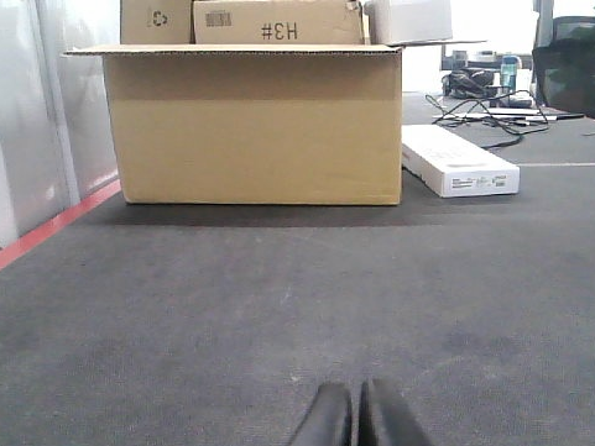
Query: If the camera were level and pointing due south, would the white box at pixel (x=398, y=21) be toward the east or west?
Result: West
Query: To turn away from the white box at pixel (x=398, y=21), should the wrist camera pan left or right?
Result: Left
